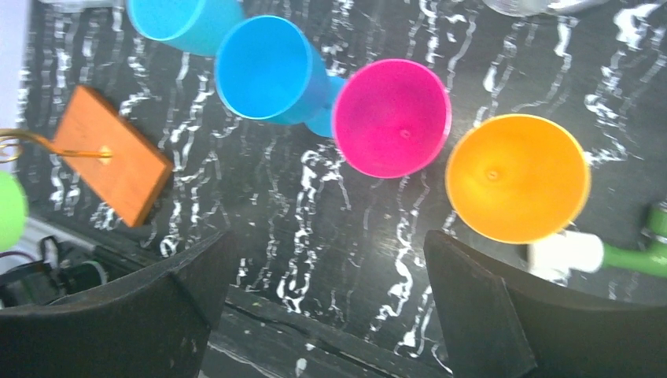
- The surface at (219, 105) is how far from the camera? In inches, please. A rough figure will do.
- Roughly 19 in
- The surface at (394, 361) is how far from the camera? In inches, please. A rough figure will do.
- Roughly 17 in
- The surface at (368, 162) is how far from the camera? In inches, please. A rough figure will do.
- Roughly 11 in
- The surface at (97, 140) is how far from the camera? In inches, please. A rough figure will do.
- Roughly 21 in
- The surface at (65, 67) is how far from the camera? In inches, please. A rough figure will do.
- Roughly 22 in
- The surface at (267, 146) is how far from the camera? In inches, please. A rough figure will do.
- Roughly 18 in
